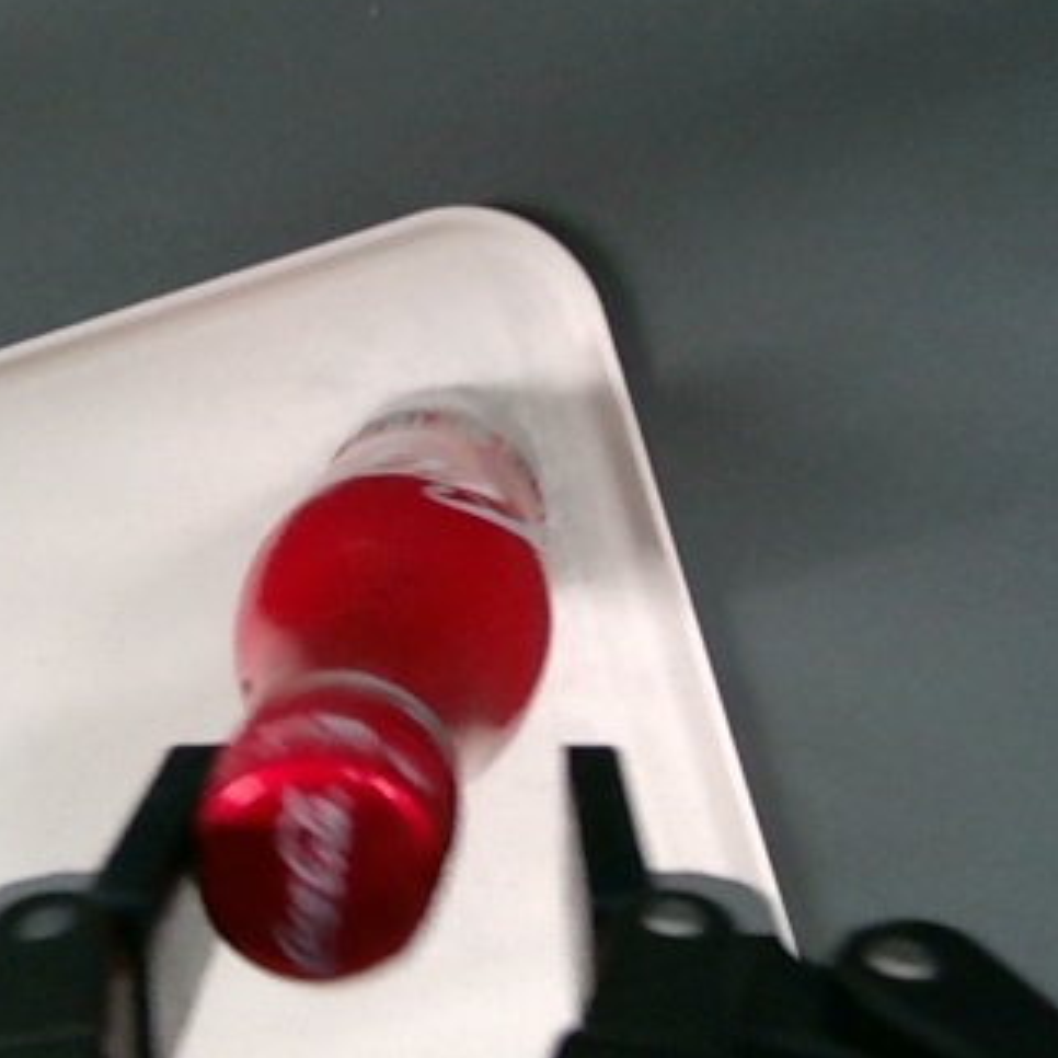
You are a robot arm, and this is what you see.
After a quarter turn to the right, which edge would the red cap at (326, 806) be closer to, the top or bottom?
top
Moving sideways at a steady speed, the red cap at (326, 806) would exit the picture slowest by heading which way, left or right?
right
